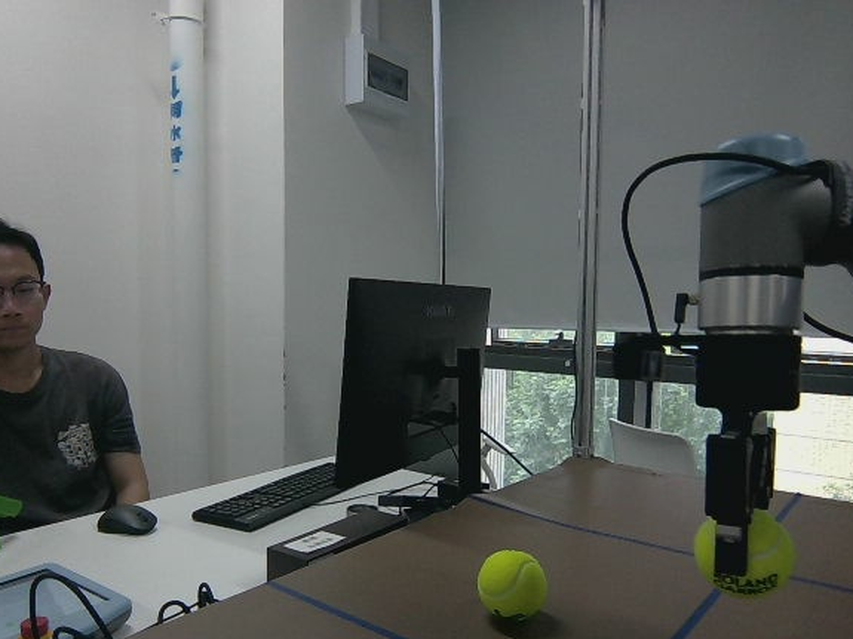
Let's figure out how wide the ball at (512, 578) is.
Approx. 2.6 inches.
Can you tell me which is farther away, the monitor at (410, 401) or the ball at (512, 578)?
The monitor.
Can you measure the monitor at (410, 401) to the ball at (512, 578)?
Approx. 21.6 inches.
